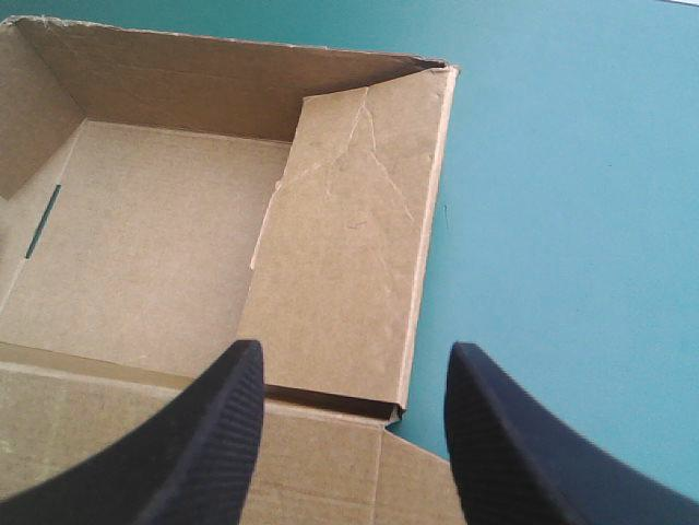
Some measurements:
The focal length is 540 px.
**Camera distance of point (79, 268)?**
35.6 centimetres

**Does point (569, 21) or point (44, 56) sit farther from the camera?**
point (569, 21)

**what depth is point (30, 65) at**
33.5 centimetres

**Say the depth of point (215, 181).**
37.6 centimetres

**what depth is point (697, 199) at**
35.5 centimetres

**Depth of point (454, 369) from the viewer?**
11.1 centimetres

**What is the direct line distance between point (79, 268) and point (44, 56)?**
13.5 centimetres

